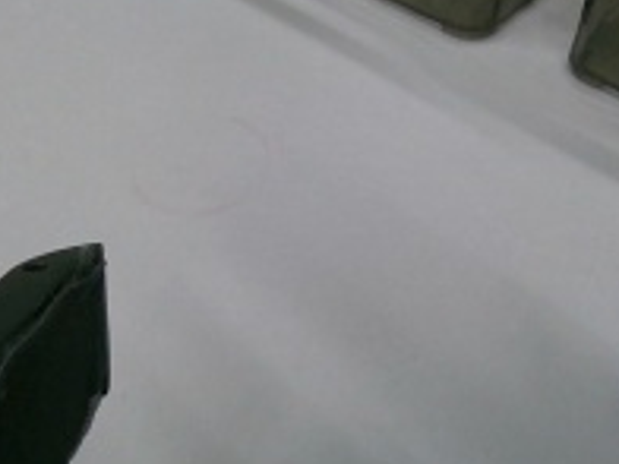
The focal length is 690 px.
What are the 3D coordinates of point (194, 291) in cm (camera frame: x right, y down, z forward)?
(-2.8, 1.4, 16.5)

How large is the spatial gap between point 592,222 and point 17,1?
212 millimetres

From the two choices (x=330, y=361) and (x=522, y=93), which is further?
(x=522, y=93)

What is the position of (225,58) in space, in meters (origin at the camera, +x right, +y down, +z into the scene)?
(-0.027, -0.056, 0.222)

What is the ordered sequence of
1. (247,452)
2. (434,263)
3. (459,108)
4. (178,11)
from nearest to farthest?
(247,452) → (434,263) → (459,108) → (178,11)

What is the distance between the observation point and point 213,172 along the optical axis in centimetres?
19.0

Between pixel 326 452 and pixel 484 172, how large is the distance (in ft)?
0.290

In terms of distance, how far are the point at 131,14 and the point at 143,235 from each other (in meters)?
0.104

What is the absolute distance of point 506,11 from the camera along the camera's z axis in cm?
22.3

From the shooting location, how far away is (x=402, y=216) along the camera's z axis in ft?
0.579

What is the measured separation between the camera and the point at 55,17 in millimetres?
243

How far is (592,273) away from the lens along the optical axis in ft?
0.535

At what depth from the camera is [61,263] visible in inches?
3.36

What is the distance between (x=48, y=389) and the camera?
0.245 feet

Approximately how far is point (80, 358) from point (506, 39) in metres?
0.184

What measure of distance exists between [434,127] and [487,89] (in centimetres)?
2.4

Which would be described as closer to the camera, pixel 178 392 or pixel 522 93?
pixel 178 392

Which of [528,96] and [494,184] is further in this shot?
[528,96]

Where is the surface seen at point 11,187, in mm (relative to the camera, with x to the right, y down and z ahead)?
(-83, -12, 190)

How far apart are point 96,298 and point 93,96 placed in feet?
0.466

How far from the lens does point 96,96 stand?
0.213 metres

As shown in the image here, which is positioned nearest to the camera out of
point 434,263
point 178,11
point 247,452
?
point 247,452

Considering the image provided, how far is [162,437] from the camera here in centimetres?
14.2
